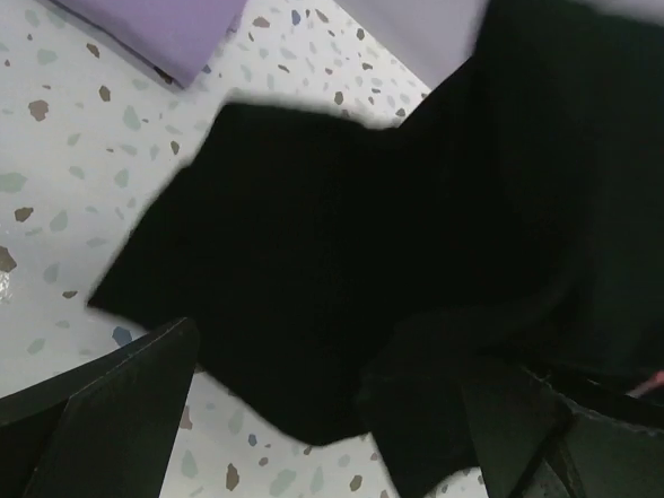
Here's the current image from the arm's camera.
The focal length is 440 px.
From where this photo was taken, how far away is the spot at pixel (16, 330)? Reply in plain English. From the look of it, the spot at pixel (16, 330) is 28.9 centimetres from the camera.
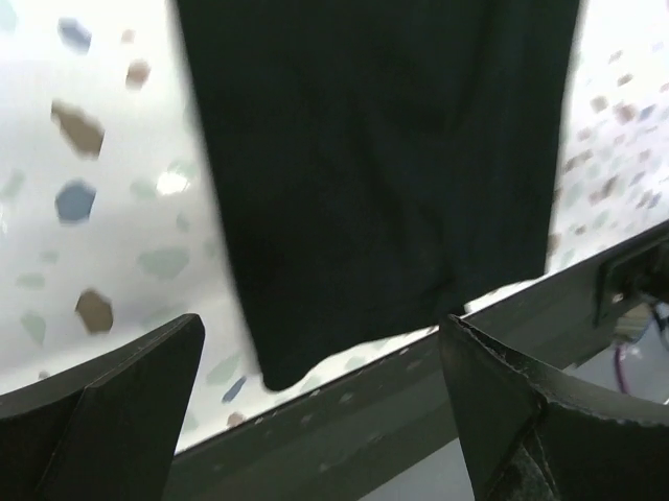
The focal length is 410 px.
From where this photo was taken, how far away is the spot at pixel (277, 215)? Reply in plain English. From the look of it, the spot at pixel (277, 215) is 18.7 centimetres from the camera.
